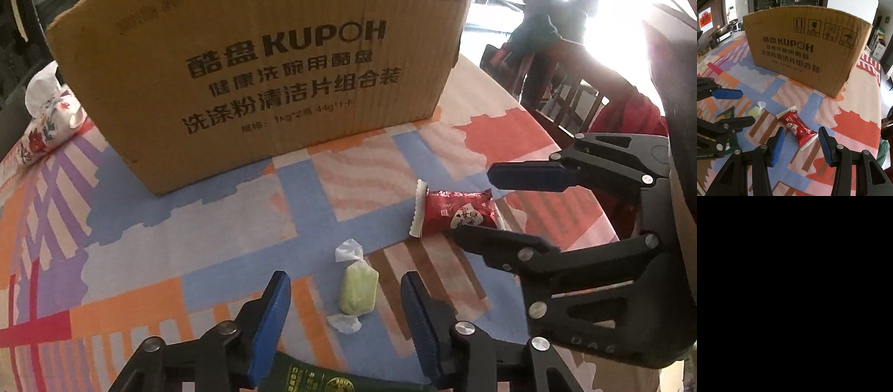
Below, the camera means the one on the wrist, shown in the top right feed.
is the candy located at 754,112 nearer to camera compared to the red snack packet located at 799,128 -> no
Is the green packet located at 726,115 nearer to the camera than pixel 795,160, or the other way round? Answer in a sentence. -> Checking pixel 795,160 against the green packet located at 726,115, the one with less depth is pixel 795,160.
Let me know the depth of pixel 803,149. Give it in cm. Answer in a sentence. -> From the lens, pixel 803,149 is about 11.7 centimeters away.
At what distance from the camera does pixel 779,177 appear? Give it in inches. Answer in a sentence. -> Pixel 779,177 appears at a camera distance of 3.8 inches.
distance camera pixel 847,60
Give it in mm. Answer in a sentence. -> Measured from the camera, pixel 847,60 is 97 millimeters away.
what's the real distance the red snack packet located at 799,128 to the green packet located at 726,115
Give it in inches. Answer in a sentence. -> A straight line from the red snack packet located at 799,128 to the green packet located at 726,115 would be 5.5 inches long.
